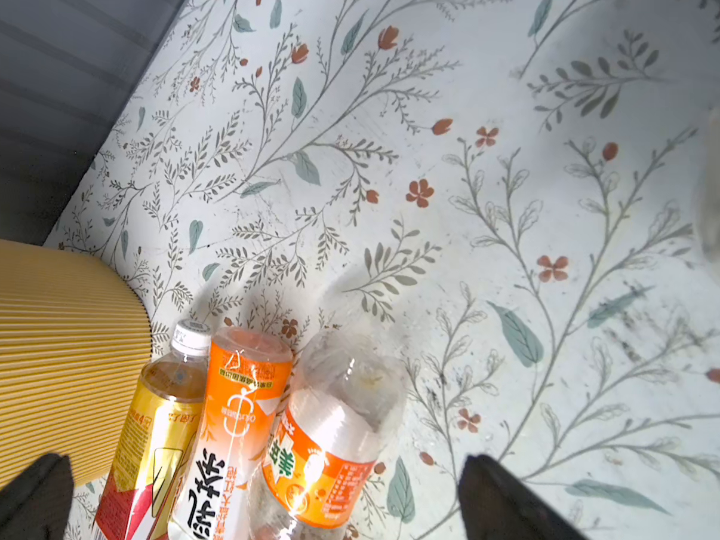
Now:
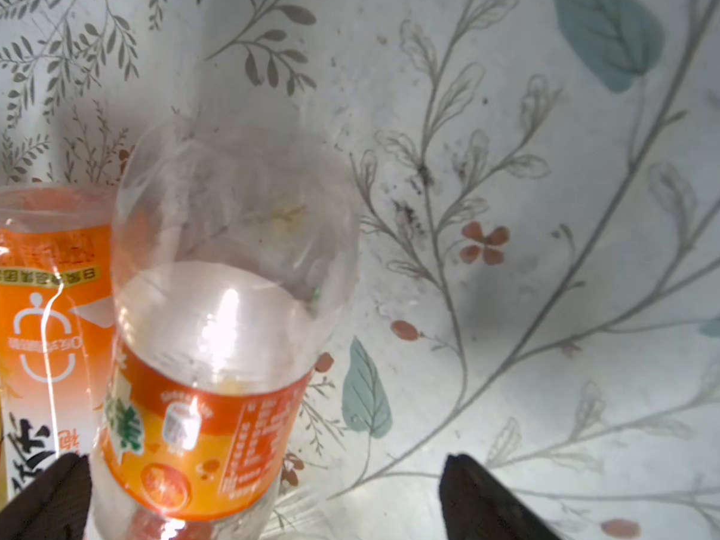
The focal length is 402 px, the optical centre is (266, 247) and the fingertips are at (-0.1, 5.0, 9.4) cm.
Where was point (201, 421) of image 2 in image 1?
[323, 466]
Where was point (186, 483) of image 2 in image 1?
[308, 499]
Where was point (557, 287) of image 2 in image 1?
[502, 452]
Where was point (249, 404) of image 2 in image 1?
[345, 465]
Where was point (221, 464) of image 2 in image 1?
[326, 493]
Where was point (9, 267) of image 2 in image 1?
[235, 372]
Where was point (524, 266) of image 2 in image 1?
[487, 437]
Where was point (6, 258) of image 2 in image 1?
[236, 368]
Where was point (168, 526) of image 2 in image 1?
[293, 522]
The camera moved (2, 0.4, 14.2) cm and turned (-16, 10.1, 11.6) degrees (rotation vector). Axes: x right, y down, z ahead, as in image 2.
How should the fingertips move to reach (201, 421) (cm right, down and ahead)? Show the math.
Match in image 1: (323, 466)
Lens distortion: small, but non-square pixels can throw off triangulation
Estimated depth ≈ 9.3 cm
Right of the camera ≈ -1.5 cm
Down from the camera ≈ 3.8 cm
From the fingertips = (right, down, depth) − fingertips = (-1.5, 3.8, 9.3) − (-0.1, 5.0, 9.4) = (-1.4, -1.2, -0.1) cm
Between the fingers? maybe
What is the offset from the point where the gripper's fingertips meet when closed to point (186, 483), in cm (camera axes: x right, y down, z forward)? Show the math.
Match in image 1: (308, 499)
Lens distortion: small, but non-square pixels can throw off triangulation
Estimated depth ≈ 10.0 cm
Right of the camera ≈ -2.0 cm
Down from the camera ≈ 5.5 cm
From the fingertips = (right, down, depth) − fingertips = (-2.0, 5.5, 10.0) − (-0.1, 5.0, 9.4) = (-1.9, 0.5, 0.6) cm
Between the fingers? yes
